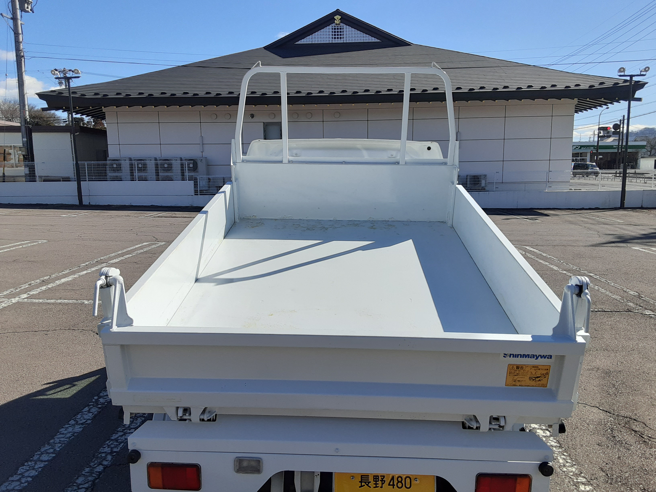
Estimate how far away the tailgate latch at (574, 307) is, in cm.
143.1
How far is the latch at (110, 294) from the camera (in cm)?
147.0
